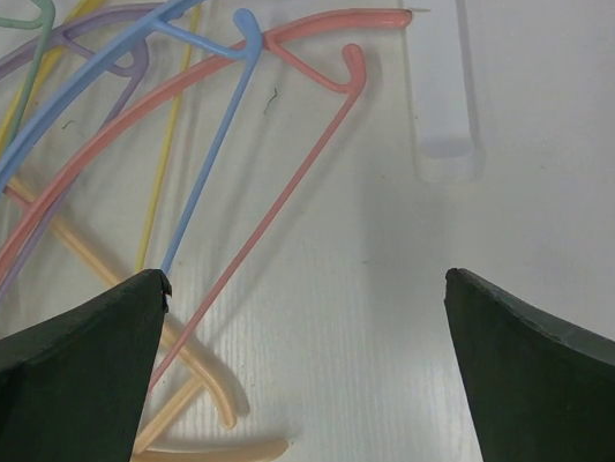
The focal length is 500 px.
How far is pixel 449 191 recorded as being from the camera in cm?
27.9

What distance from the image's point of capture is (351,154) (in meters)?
0.290

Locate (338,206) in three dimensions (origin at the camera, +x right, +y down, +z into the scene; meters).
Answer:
(0.018, -0.014, 0.288)

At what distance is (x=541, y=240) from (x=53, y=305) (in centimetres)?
29.1

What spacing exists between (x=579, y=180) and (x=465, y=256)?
0.074m

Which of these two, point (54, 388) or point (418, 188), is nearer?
point (54, 388)

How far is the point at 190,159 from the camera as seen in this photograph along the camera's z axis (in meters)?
0.305

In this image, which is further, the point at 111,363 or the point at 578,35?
the point at 578,35

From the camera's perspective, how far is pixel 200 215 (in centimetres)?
30.1

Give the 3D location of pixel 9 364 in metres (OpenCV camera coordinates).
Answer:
(-0.048, 0.021, 0.080)

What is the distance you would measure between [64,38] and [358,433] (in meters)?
0.299

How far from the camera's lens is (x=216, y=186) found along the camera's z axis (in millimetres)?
301

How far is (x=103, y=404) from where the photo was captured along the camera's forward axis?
4.18 inches

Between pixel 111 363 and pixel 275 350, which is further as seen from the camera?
pixel 275 350

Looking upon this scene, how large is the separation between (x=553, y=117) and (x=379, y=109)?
9.6 cm

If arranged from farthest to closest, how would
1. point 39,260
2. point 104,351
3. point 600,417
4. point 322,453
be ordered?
point 39,260, point 322,453, point 104,351, point 600,417

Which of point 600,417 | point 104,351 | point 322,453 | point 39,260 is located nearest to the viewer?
point 600,417

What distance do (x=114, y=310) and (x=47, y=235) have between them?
9.36 inches

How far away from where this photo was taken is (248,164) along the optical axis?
0.299 meters

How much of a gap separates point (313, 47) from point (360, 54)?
3.0 centimetres

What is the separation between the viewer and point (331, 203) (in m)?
0.289

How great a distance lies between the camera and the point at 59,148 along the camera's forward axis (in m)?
0.319

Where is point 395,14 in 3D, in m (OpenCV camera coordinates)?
(0.052, -0.128, 0.291)
